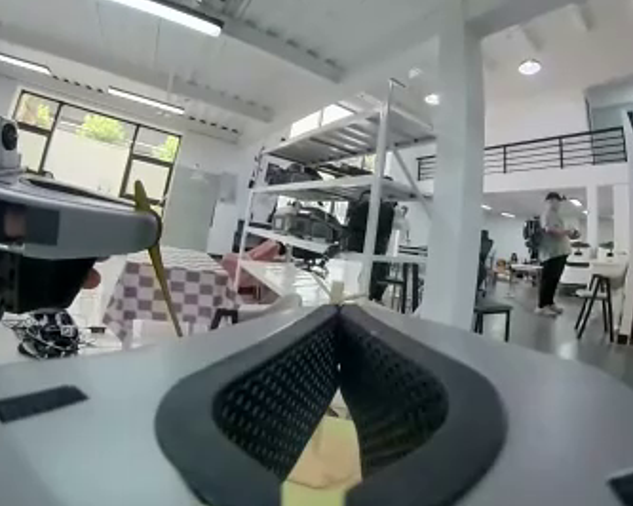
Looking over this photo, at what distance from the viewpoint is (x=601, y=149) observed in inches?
162.65

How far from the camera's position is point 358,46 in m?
2.201

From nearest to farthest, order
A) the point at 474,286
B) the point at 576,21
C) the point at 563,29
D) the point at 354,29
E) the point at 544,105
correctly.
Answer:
the point at 474,286, the point at 354,29, the point at 576,21, the point at 563,29, the point at 544,105

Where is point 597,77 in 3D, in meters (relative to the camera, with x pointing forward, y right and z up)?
(3.540, 5.878, 3.223)

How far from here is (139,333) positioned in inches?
88.88

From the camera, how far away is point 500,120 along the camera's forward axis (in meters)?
5.870

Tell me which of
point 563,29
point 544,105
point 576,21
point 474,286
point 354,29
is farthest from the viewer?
point 544,105

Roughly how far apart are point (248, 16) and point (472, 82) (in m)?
2.004

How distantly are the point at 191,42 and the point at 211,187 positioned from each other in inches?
122.74

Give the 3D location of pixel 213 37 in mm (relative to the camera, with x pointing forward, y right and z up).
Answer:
(2333, -1132, 2133)

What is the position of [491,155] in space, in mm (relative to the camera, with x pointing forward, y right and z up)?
(6112, 4404, 2265)

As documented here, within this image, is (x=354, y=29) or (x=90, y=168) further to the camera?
(x=90, y=168)

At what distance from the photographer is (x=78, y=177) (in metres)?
4.509

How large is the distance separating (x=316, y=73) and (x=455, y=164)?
73.25 inches

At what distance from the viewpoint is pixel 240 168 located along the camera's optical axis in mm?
5470

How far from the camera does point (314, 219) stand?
2.148 m

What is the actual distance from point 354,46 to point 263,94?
1.835 m

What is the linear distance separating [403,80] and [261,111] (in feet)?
11.625

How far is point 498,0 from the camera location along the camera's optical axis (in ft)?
3.621

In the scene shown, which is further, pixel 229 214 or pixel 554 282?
pixel 229 214

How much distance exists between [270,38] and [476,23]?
6.111 feet

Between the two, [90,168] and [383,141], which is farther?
[90,168]

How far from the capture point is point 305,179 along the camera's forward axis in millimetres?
2472
